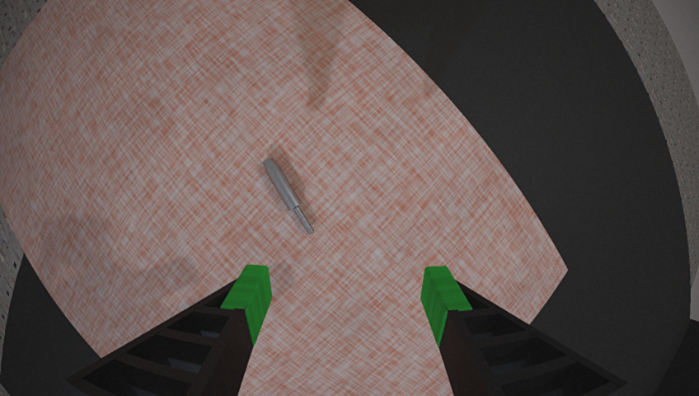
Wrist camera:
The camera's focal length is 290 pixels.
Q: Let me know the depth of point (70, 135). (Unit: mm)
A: 140 mm
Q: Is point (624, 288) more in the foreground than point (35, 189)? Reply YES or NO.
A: NO
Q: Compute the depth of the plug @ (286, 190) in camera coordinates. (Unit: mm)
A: 159 mm
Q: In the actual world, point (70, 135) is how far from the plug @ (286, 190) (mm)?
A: 179 mm
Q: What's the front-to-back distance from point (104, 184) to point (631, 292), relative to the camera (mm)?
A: 88 mm
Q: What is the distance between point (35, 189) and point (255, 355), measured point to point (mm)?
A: 227 mm
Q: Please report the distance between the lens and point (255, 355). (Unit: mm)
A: 167 mm
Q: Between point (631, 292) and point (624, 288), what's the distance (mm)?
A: 33 mm
